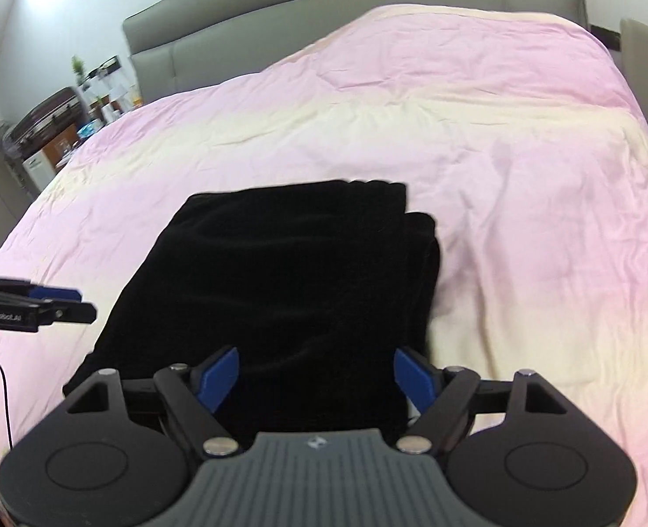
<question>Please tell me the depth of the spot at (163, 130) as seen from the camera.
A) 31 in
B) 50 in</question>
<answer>A) 31 in</answer>
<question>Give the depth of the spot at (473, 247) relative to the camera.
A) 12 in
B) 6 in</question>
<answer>A) 12 in</answer>
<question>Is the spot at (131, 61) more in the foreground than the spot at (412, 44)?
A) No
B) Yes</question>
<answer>A) No</answer>
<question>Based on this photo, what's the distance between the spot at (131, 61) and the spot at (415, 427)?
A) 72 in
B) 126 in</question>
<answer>A) 72 in</answer>
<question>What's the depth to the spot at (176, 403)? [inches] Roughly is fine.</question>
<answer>3 in</answer>
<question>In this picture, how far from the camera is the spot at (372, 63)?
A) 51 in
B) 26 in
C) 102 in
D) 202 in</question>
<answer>B) 26 in</answer>
